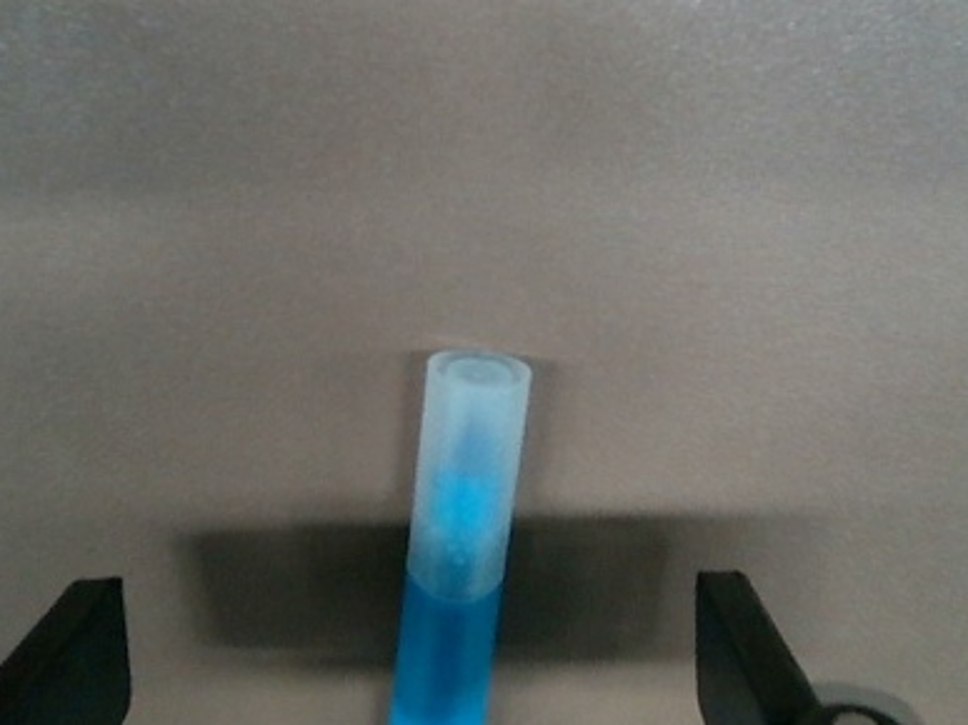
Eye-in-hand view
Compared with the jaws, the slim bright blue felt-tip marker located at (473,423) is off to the right.
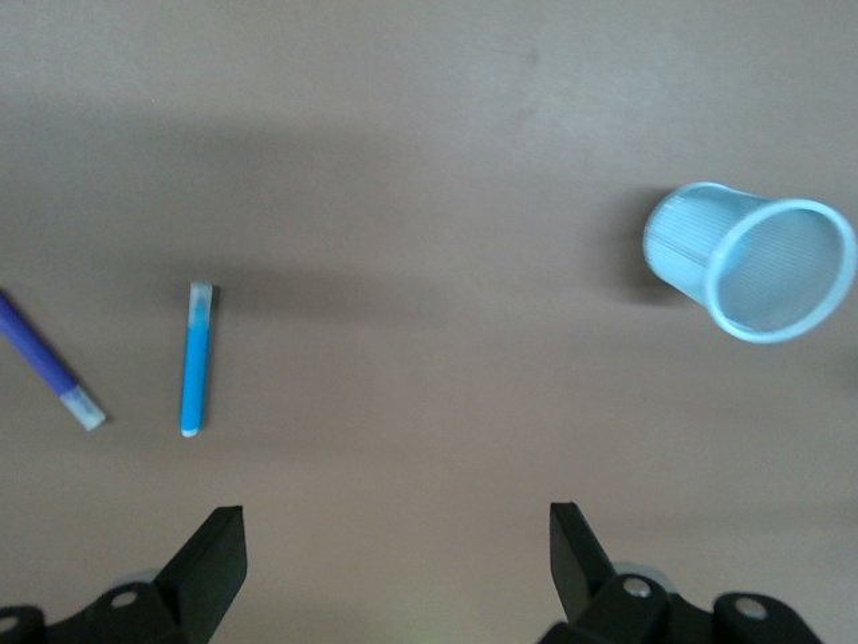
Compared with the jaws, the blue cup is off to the right.
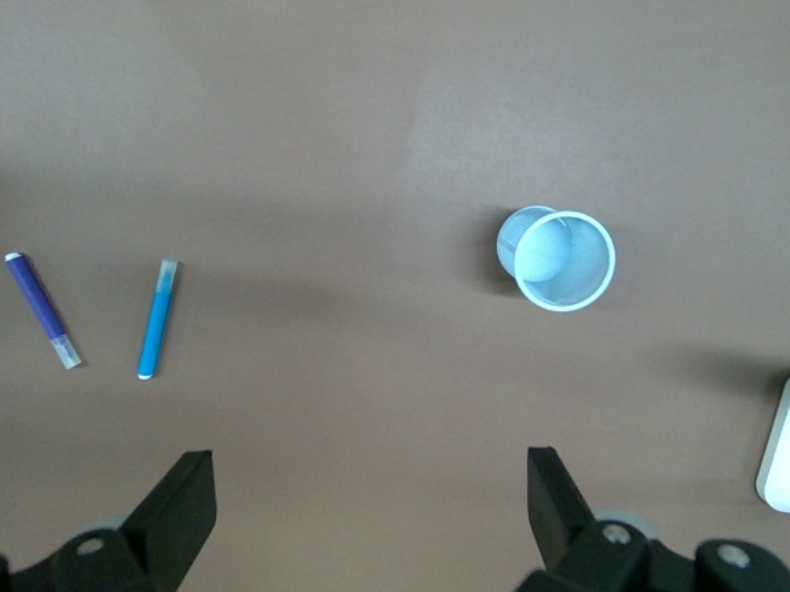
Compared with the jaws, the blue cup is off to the right.
